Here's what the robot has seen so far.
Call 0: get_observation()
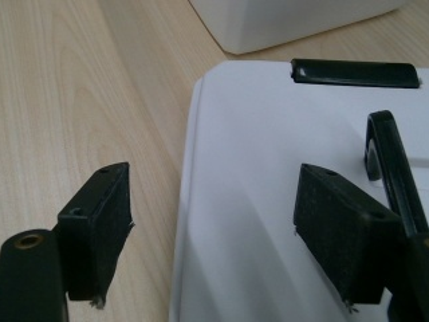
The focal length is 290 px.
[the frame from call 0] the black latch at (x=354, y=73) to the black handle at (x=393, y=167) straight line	97 mm
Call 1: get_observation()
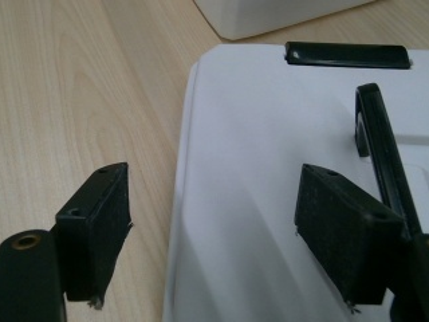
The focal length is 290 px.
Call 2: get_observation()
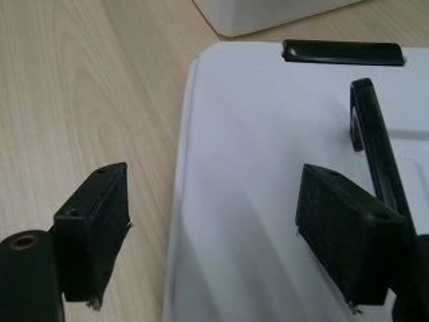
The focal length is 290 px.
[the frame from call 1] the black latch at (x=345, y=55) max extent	68 mm
